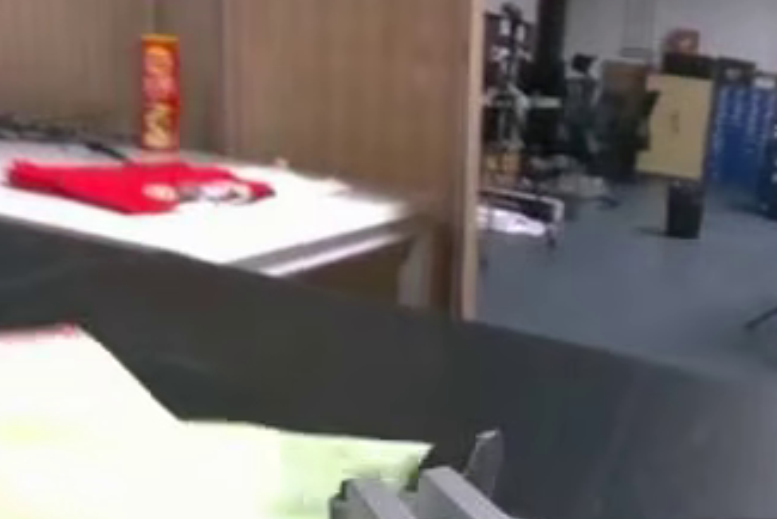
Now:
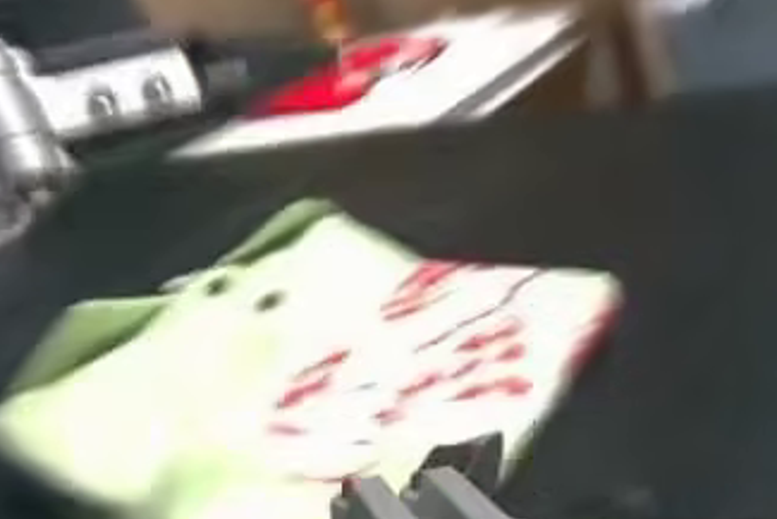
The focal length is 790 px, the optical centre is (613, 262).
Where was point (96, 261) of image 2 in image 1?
out of view
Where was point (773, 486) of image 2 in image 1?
out of view
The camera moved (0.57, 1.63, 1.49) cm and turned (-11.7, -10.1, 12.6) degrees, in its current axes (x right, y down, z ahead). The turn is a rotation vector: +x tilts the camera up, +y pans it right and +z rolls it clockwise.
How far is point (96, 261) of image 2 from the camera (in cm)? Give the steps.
Match in image 1: out of view, so can't triangulate
Depth ≈ 64.9 cm
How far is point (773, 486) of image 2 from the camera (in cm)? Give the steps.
Match in image 1: out of view, so can't triangulate
Depth ≈ 29.4 cm
